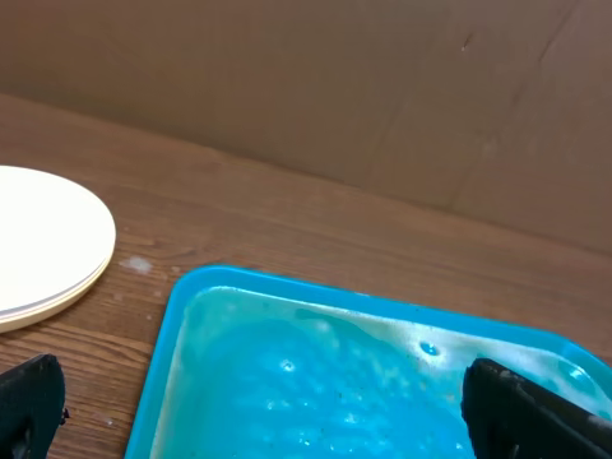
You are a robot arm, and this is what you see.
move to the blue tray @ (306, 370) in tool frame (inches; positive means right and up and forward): [1.2, -6.1, 6.3]
